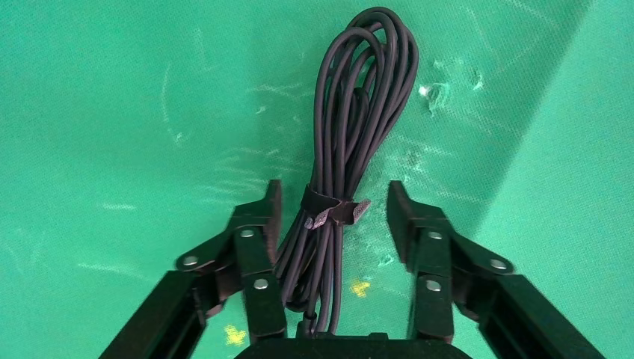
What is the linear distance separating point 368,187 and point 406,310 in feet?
0.274

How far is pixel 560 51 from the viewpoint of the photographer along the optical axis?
162mm

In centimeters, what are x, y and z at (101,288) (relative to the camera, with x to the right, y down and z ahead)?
(-13.6, 6.6, 20.3)

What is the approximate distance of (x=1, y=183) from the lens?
0.610 ft

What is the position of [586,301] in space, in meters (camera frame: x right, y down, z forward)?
(0.164, 0.072, 0.197)

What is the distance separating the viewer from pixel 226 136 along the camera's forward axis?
177mm

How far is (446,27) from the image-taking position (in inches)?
6.34

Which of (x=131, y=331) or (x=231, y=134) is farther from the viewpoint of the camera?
(x=231, y=134)

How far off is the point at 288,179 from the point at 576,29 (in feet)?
0.537

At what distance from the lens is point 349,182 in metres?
0.165

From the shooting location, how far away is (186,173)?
0.599ft

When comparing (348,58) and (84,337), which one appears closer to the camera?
(348,58)

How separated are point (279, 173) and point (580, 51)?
0.546 feet

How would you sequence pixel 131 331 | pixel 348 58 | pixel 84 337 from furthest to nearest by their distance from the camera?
pixel 84 337 > pixel 348 58 > pixel 131 331

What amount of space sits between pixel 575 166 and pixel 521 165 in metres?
0.029

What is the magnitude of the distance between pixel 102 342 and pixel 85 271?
53mm

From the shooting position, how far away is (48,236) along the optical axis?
0.637 feet

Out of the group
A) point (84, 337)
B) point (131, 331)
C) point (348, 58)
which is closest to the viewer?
point (131, 331)

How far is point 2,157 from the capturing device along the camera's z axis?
18.2 centimetres

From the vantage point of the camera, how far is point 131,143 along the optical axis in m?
0.179

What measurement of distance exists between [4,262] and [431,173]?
0.860 feet

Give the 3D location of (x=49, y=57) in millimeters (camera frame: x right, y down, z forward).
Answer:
(-140, -66, 168)
